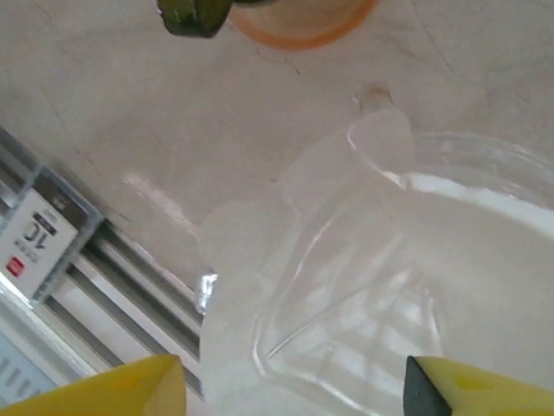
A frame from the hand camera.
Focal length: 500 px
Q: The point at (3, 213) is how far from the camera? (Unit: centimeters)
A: Approx. 36.0 centimeters
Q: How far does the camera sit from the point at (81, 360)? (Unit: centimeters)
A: Approx. 35.6 centimeters
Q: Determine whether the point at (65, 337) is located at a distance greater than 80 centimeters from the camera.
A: No
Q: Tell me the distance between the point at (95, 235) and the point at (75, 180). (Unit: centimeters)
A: Approx. 3.9 centimeters
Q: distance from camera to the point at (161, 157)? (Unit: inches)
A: Approx. 12.8 inches
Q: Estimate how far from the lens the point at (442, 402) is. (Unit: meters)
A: Approx. 0.072 meters
